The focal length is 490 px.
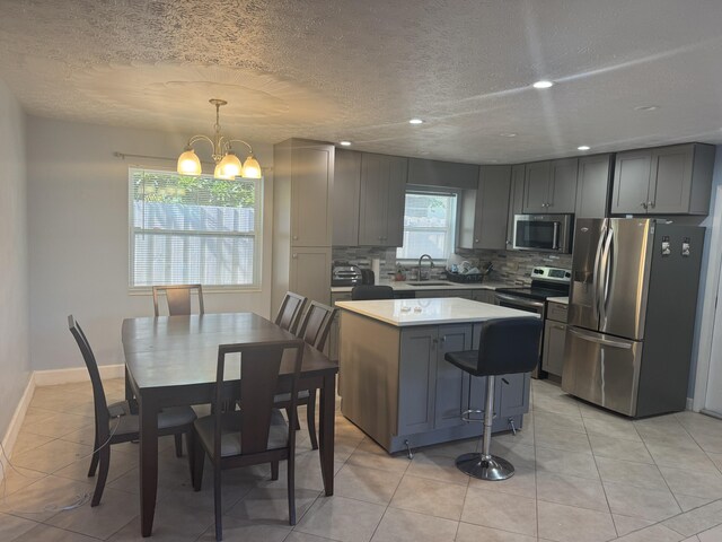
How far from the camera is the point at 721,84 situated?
8.37 ft

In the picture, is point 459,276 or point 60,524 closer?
point 60,524

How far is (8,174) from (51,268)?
1248 mm

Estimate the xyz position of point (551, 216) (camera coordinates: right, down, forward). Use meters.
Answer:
(2.04, -0.59, 5.27)

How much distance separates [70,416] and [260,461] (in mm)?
2119

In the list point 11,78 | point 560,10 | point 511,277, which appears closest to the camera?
point 560,10

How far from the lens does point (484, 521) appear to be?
8.24ft

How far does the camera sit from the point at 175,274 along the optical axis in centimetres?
479

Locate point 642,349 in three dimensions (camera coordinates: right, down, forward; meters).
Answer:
(2.26, 0.63, 3.93)

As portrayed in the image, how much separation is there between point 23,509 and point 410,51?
2.95m

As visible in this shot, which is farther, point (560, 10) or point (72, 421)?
point (72, 421)

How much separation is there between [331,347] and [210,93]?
2759 millimetres

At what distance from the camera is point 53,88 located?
3.14 metres

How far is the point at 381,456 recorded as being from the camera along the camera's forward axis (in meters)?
3.19

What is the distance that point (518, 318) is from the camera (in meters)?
2.83

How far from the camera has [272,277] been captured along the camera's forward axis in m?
5.20

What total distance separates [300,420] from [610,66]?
10.0 ft

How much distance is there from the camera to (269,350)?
7.27 feet

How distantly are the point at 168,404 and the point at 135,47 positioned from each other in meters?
1.69

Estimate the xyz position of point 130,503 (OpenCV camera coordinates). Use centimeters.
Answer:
(-120, 121, 255)

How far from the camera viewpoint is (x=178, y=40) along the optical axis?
87.4 inches

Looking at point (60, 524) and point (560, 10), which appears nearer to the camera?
point (560, 10)

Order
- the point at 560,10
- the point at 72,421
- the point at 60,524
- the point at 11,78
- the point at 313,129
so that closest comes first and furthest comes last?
the point at 560,10, the point at 60,524, the point at 11,78, the point at 72,421, the point at 313,129
